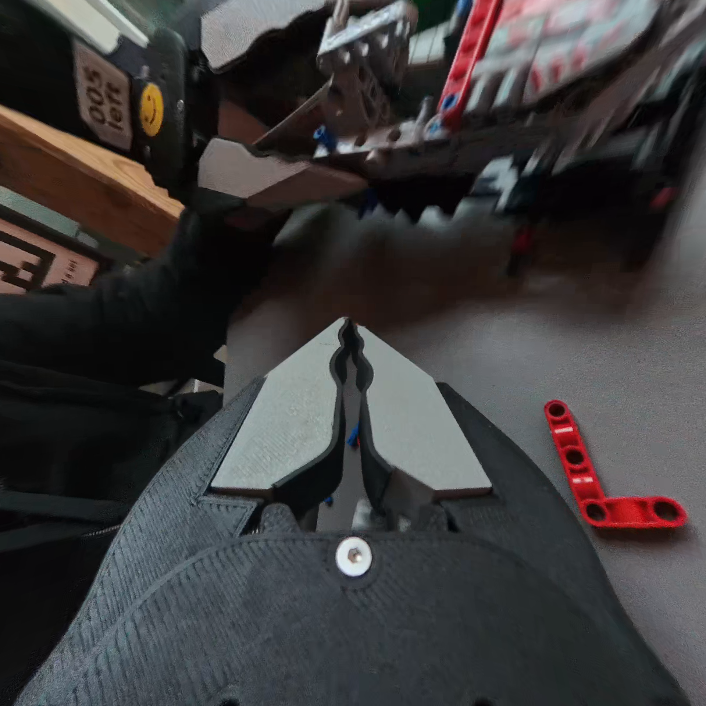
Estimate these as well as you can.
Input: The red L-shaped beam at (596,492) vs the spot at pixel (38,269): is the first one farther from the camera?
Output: no
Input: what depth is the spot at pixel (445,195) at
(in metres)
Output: 0.137 metres
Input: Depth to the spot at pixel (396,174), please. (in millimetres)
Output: 128 millimetres
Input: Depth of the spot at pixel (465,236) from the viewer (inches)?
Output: 6.4 inches
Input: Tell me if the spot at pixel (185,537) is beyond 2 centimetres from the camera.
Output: yes
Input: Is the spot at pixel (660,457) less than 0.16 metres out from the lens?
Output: yes
